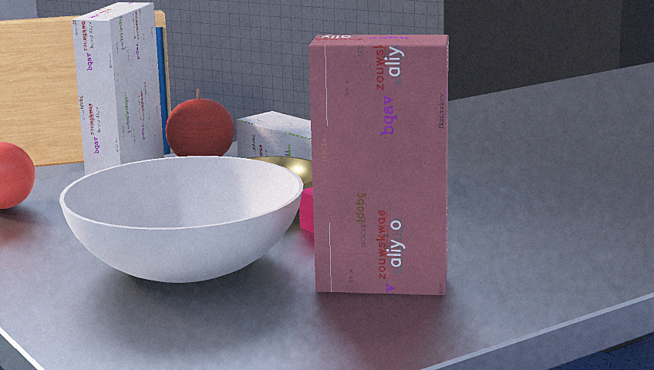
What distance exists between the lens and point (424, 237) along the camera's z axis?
0.827 m

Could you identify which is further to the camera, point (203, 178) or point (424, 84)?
point (203, 178)

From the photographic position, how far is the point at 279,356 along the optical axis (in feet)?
2.469

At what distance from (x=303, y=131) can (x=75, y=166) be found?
193.5 cm

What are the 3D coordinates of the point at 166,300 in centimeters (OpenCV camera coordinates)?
(-11.0, 7.9, 84.3)

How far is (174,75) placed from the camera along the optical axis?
4.134 meters

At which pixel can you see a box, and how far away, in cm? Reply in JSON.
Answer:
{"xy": [118, 85], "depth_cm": 105.4}

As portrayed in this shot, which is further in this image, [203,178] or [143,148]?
[143,148]

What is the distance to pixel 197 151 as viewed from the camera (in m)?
1.137

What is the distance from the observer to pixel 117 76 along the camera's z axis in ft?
3.449

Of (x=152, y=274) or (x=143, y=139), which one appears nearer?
(x=152, y=274)

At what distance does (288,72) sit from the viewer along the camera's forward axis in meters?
3.904

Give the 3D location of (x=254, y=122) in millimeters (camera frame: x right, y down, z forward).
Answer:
(-68, -59, 1153)

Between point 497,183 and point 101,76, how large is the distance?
14.01 inches

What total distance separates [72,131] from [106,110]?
4.641ft

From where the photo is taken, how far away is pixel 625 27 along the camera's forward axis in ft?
8.594

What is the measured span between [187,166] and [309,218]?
106 millimetres

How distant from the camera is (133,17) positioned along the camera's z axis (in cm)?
107.6
